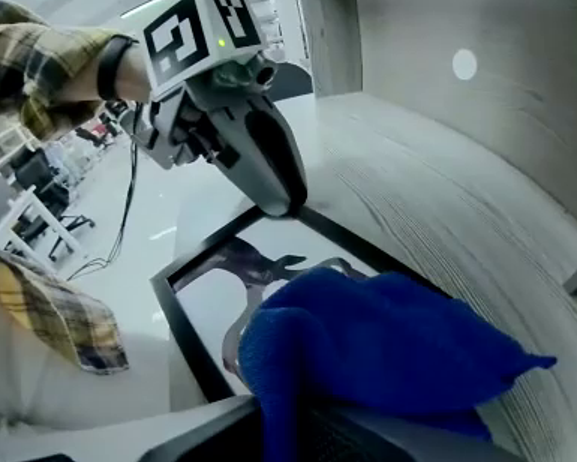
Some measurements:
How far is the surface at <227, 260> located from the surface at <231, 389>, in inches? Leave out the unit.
4.2
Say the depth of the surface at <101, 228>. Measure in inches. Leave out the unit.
72.4
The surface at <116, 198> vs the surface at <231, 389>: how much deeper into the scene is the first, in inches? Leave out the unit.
82.1
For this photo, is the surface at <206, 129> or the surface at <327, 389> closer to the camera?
surface at <327, 389>
